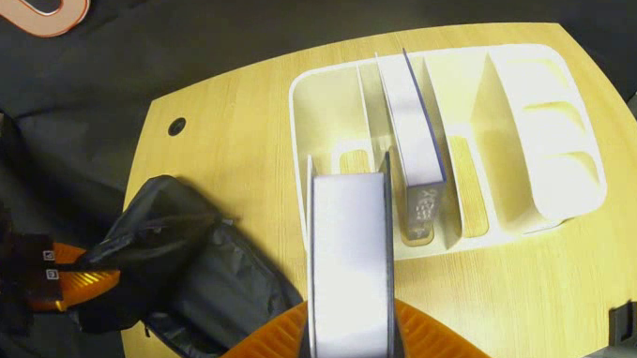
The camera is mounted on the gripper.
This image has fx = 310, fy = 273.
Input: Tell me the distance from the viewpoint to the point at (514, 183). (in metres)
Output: I'd say 0.298 m.
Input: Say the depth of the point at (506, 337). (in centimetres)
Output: It's 29.1 cm away.
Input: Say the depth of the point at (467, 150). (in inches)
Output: The point at (467, 150) sits about 16.6 in away.
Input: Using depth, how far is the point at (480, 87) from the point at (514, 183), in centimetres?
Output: About 15.5 cm.
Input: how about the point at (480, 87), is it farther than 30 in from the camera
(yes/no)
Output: No.
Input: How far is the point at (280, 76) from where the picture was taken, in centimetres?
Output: Close to 62.2 cm.
